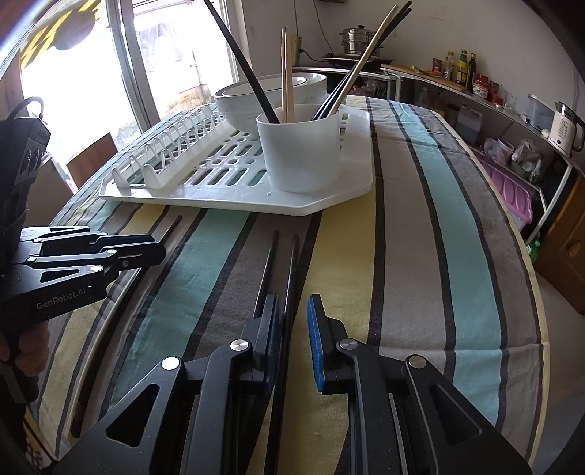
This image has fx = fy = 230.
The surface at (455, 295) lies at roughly 123 mm from the camera.
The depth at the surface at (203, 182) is 218 mm.
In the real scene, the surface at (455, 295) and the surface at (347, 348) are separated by 103 mm, point to point.
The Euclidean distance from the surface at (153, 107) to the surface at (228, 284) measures 1249 mm.
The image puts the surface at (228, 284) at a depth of 147 mm.
